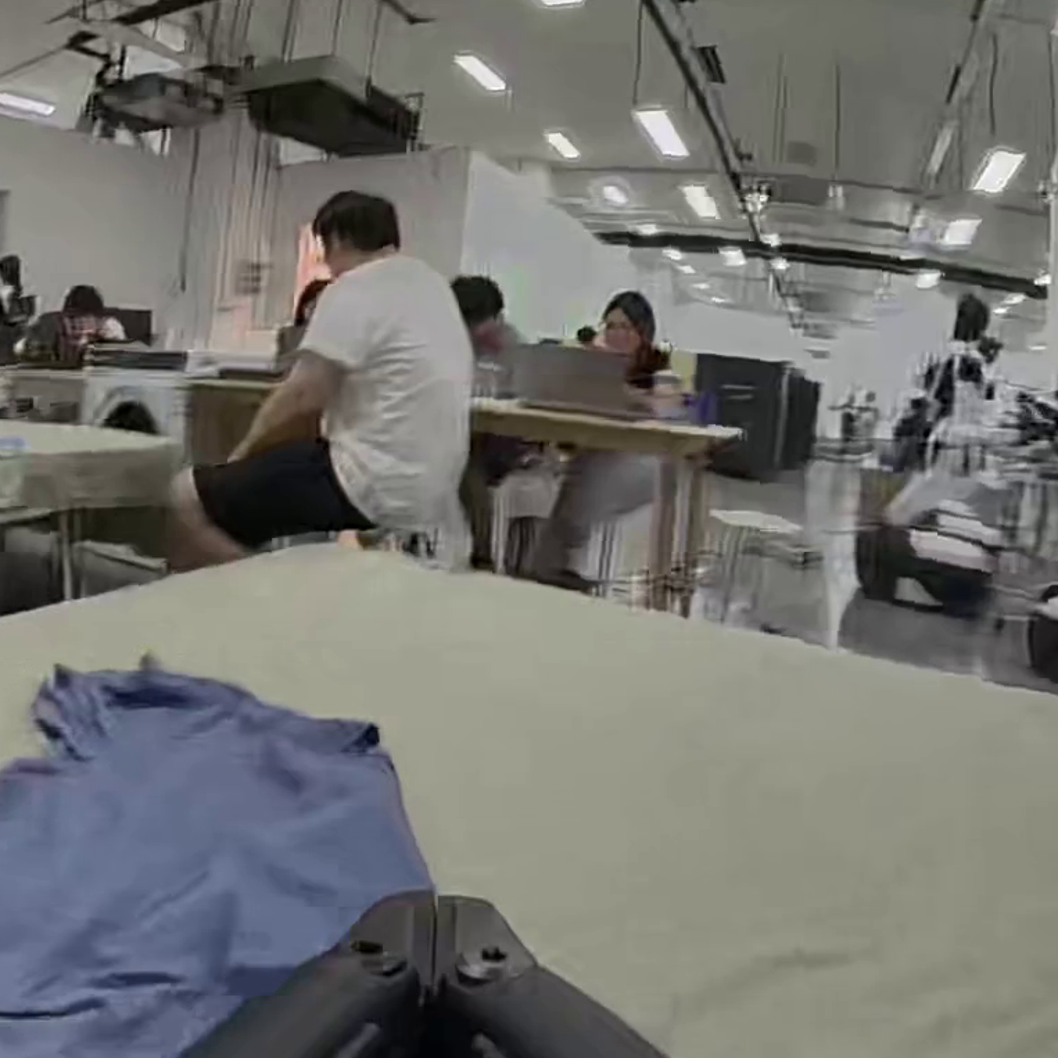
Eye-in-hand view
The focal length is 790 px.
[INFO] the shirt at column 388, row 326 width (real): 0.4 m.
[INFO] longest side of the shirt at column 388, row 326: 0.6 m.
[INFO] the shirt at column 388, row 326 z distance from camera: 1.7 m.
